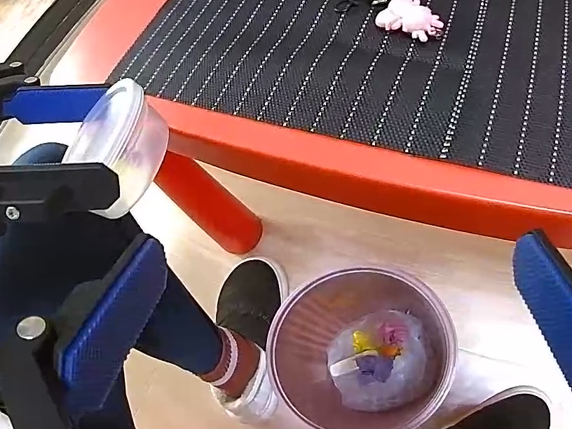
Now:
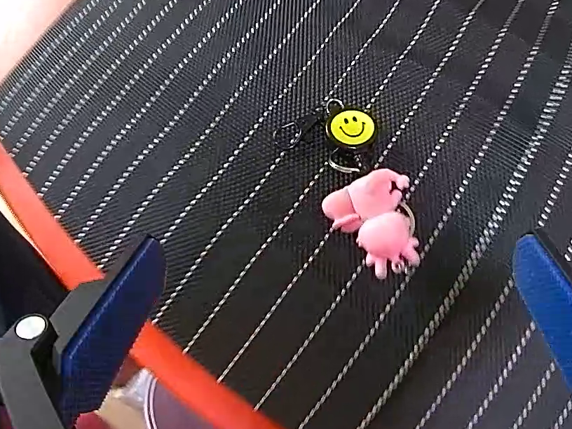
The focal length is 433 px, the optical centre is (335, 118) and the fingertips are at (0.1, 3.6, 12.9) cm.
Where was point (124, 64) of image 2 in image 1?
[216, 20]
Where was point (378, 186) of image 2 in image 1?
out of view
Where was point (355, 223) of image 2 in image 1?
[398, 20]
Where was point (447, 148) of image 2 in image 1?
out of view
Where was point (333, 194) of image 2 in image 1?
[379, 14]
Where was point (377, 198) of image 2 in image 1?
[406, 3]
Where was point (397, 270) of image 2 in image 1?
[434, 36]
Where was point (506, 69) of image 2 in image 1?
out of view
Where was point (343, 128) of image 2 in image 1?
out of view
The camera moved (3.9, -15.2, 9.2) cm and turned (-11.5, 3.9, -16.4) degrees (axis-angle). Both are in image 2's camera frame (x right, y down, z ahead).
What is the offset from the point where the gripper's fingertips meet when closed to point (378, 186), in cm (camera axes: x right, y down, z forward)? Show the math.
Same point in image 1: out of view, so can't triangulate
Depth ~ 17.9 cm
Right of the camera = (x - centre x) * depth / focal length = (378 - 335) * 17.9 / 433 = 1.8 cm
Down from the camera = (y - centre y) * depth / focal length = (186 - 118) * 17.9 / 433 = 2.8 cm
From the fingertips = (right, down, depth) - fingertips = (1.8, 2.8, 17.9) - (0.1, 3.6, 12.9) = (1.7, -0.8, 5.0) cm
Between the fingers? no
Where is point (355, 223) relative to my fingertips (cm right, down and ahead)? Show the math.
Same point in image 1: (398, 20)
Lens distortion: small
Without the rotation = (398, 20) rotated by (11.5, -3.9, 16.4) degrees = (411, -55)
Disparity in y = -55 - 223 = -278 px
Pixels from centre = -55 - 118 = -173 px
Depth = (focal length * move down - pixels from centre * move ahead) / disparity = (433 * (-15.2) - (-173) * 9.2) / (-278) = (-6581.6 - (-1591.6)) / (-278) = -4990 / (-278) = 17.9 cm
Right of the camera = (x - centre x) * depth / focal length = (355 - 335) * 17.9 / 433 = 0.8 cm
Down from the camera = (y - centre y) * depth / focal length = (223 - 118) * 17.9 / 433 = 4.3 cm
From the fingertips = (right, down, depth) - fingertips = (0.8, 4.3, 17.9) - (0.1, 3.6, 12.9) = (0.7, 0.7, 5.0) cm
Between the fingers? no
